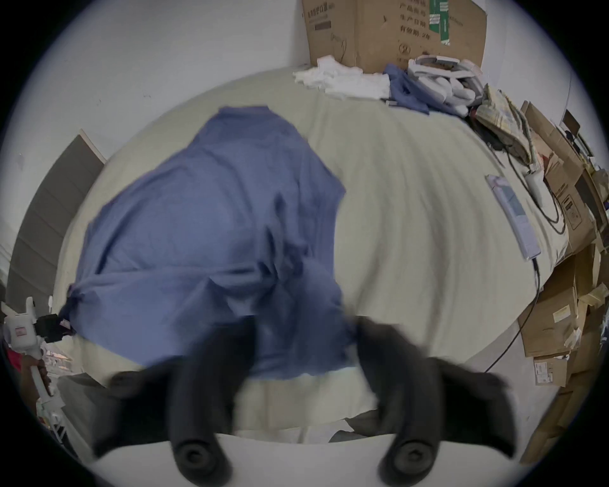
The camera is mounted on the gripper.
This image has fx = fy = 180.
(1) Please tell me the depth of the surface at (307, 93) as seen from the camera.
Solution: 342 millimetres
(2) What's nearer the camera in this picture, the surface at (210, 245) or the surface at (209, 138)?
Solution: The surface at (210, 245)
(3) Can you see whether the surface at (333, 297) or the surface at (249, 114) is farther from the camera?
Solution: The surface at (249, 114)
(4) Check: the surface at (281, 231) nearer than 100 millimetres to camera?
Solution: No
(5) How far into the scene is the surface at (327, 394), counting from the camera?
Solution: 108 millimetres
